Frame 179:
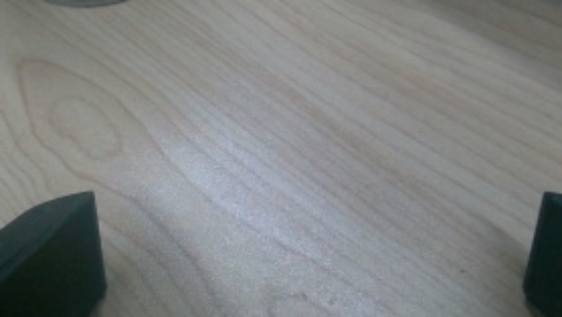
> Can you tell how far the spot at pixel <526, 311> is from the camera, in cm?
7.9 centimetres
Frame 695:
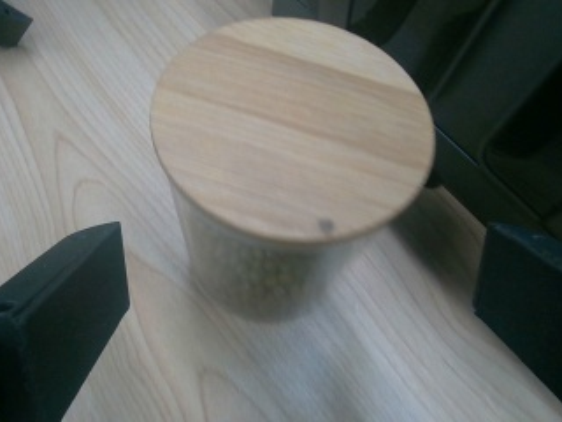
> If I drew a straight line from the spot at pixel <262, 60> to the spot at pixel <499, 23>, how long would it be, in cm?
7.8 centimetres
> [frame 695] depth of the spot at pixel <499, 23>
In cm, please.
12.2 centimetres
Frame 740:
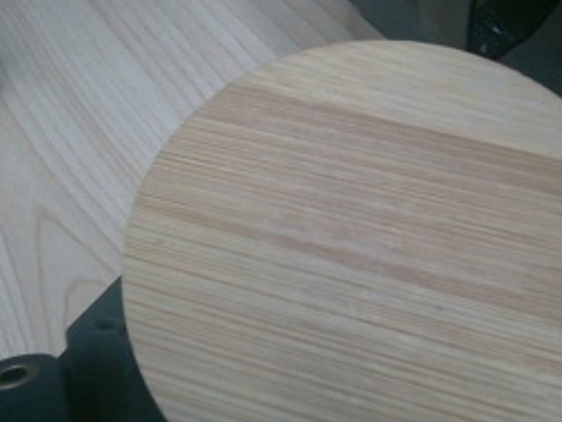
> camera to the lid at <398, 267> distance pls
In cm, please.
6.1 centimetres
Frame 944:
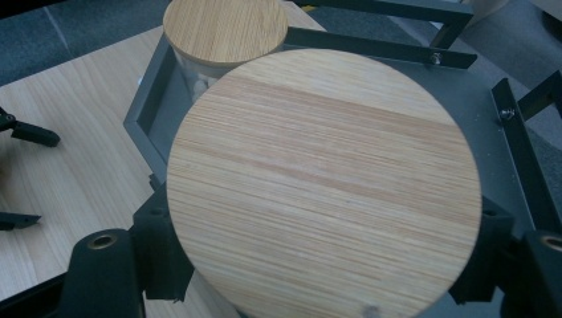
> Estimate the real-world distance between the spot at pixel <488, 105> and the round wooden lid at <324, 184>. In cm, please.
24.7 centimetres
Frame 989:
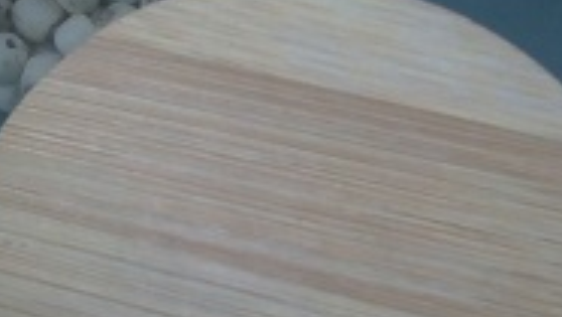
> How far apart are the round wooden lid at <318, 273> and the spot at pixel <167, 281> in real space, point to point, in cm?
1.4 centimetres
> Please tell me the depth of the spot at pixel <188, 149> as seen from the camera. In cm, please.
6.7 centimetres
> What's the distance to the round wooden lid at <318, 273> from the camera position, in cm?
6.2 centimetres
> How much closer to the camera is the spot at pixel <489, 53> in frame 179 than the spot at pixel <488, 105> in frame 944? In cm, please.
12.9 centimetres
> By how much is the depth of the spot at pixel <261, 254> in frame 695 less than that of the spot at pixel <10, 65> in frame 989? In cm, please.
5.8 centimetres
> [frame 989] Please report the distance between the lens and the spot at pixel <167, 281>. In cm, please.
6.1 centimetres
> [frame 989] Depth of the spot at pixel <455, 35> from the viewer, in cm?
7.3 centimetres
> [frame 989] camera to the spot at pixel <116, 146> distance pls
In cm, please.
6.6 centimetres
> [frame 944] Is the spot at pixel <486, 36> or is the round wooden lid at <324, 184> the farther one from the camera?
the spot at pixel <486, 36>
